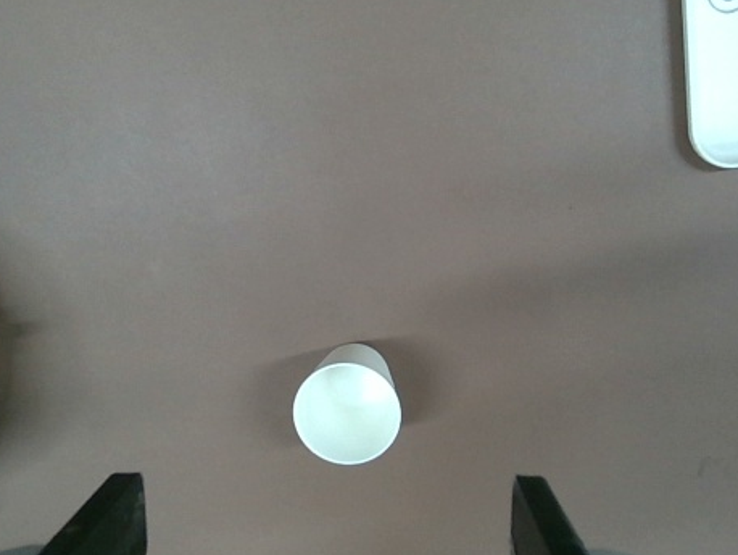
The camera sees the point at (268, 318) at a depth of 519mm.
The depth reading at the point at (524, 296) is 513mm.
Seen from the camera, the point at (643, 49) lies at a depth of 477mm.
